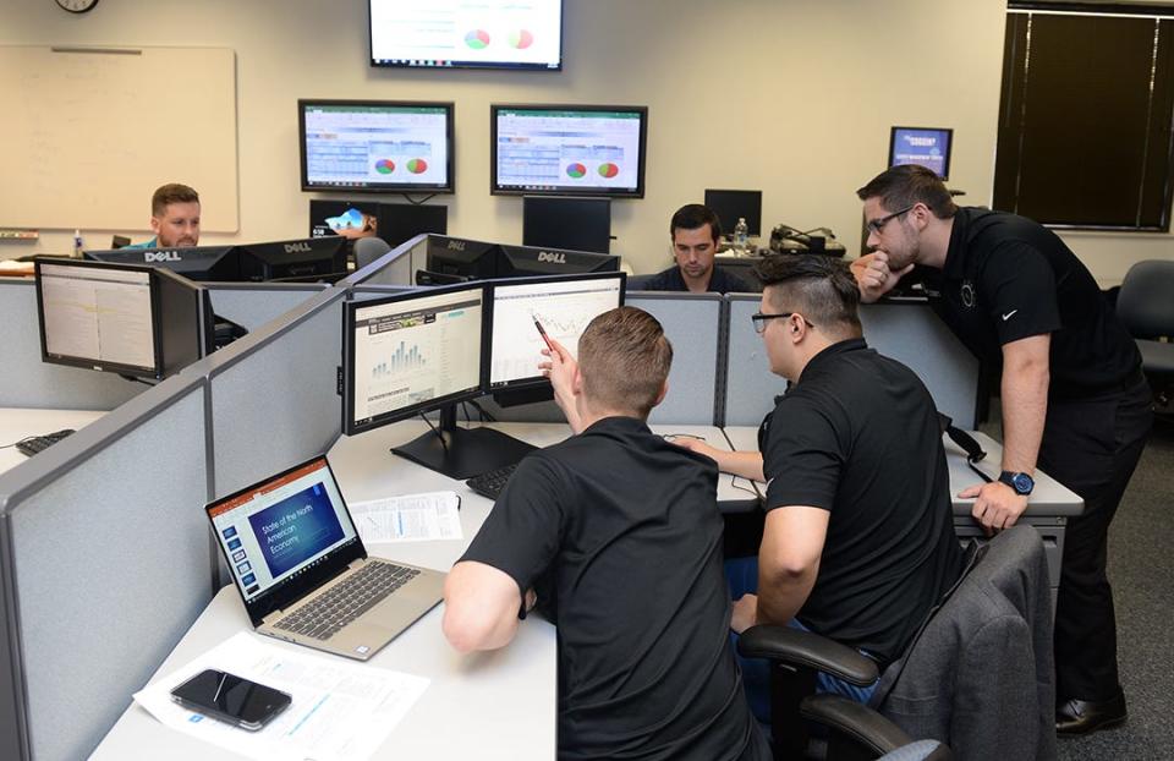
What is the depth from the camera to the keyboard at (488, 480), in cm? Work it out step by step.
Edges: (465, 482), (517, 465)
True size parallel to the image plane ≈ 11.8 cm
Size in the image = √((517 − 465)² + (482 − 465)²) = 55 px
Focal length ≈ 1020 px
Depth = focal length × true size ÷ size in the image = 1020 × 11.8 ÷ 55 = 218.8 cm
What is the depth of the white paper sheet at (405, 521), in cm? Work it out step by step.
Edges: (353, 522), (459, 514)
True size parallel to the image plane ≈ 21.0 cm
Size in the image = √((459 − 353)² + (522 − 514)²) = 106 px
Depth = focal length × true size ÷ size in the image = 1020 × 21.0 ÷ 106 = 202.1 cm
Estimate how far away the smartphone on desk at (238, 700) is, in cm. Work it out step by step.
Edges: (180, 684), (278, 717)
True size parallel to the image plane ≈ 13.7 cm
Size in the image = √((278 − 180)² + (717 − 684)²) = 103 px
Depth = focal length × true size ÷ size in the image = 1020 × 13.7 ÷ 103 = 135.7 cm
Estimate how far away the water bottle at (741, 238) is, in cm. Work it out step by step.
Edges: (741, 217), (740, 255)
True size parallel to the image plane ≈ 20.7 cm
Size in the image = √((741 − 740)² + (255 − 217)²) = 38 px
Depth = focal length × true size ÷ size in the image = 1020 × 20.7 ÷ 38 = 555.6 cm
